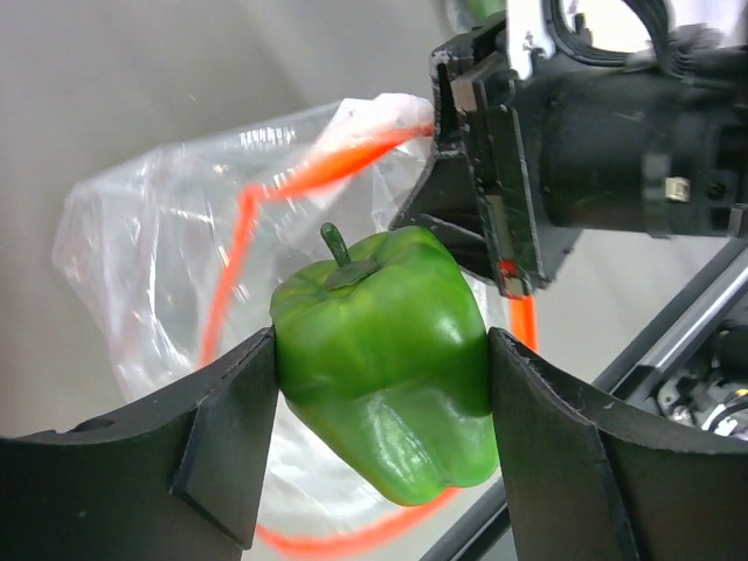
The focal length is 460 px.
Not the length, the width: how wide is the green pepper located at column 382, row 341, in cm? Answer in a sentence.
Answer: The green pepper located at column 382, row 341 has a width of 6.2 centimetres.
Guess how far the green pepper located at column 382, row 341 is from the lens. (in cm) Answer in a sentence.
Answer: Along the camera's viewing axis, the green pepper located at column 382, row 341 is 12.4 centimetres out.
